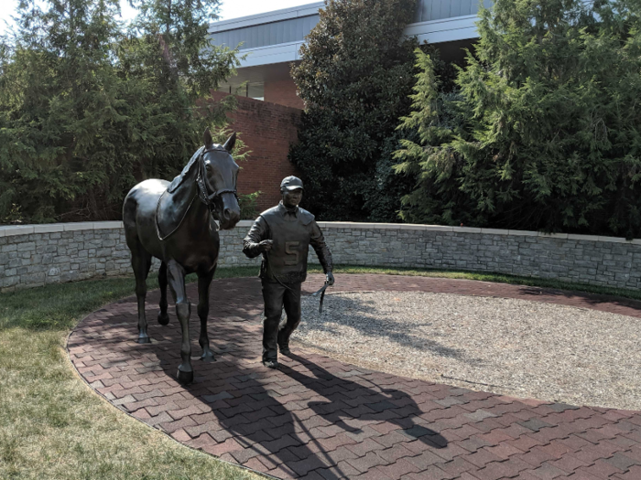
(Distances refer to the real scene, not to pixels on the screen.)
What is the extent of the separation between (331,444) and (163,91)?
1134 cm

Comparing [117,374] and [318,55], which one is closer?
[117,374]

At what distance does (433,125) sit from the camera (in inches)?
587

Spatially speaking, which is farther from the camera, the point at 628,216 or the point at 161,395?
the point at 628,216

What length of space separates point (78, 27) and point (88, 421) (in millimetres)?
10414

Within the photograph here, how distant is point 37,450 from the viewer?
3.50m

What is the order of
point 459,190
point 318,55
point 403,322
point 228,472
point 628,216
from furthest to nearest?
point 318,55 → point 459,190 → point 628,216 → point 403,322 → point 228,472

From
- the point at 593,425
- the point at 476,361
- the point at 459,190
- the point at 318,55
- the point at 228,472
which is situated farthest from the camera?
the point at 318,55

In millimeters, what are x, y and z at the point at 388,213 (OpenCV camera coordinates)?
(2311, -899, 16922)

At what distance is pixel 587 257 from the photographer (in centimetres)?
1220

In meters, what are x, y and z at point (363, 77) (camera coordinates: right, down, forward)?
(1.50, -5.62, 17.23)

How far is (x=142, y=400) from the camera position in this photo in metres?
4.45

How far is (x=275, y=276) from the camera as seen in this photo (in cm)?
530

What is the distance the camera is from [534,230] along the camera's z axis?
13.1 metres

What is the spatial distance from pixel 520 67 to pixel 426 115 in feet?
10.5

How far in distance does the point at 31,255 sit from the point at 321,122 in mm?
11416

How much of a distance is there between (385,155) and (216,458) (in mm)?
14374

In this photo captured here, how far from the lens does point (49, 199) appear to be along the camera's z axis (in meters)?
11.4

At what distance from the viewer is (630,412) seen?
481 centimetres

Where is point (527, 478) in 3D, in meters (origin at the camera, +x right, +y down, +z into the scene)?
(1.43, 1.65, 3.45)

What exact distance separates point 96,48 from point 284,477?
1144 centimetres

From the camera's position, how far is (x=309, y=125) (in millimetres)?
18812
